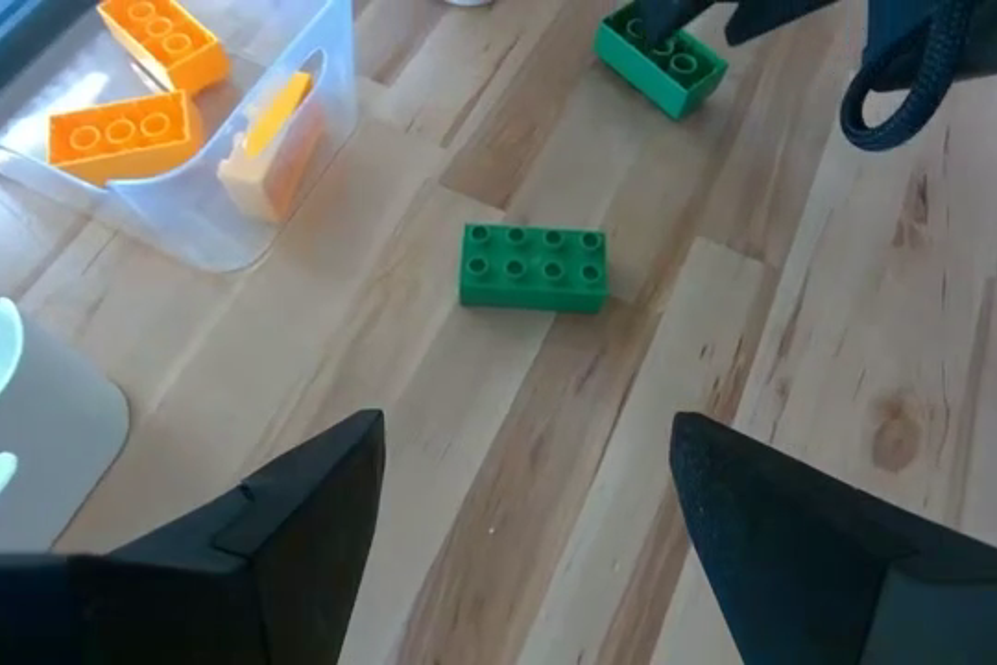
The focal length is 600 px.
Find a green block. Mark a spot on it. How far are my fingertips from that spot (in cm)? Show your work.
Where the fingertips would meet: pixel (539, 442), depth ≈ 11.0 cm
Green block: pixel (530, 268), depth ≈ 26.2 cm
Ahead = object depth - fingertip depth = 26.2 - 11.0 = 15.2 cm
Right of the fingertips ≈ 1.0 cm
Down from the fingertips ≈ -4.9 cm
Total distance = √(ahead² + right² + down²) = √(15.2² + 1.0² + (-4.9)²) = 16.0 cm
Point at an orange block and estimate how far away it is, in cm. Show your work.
Pixel: (130, 139)
Edges: (51, 154), (200, 127)
Size in the image = √((200 - 51)² + (154 - 127)²) = 151 px
Physical size ≈ 7.0 cm
Distance from the camera = focal length · physical size / size in the image = 600 · 7.0 / 151 = 27.8 cm
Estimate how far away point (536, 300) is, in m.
0.27
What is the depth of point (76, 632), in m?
0.04
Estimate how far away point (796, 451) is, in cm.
25.2
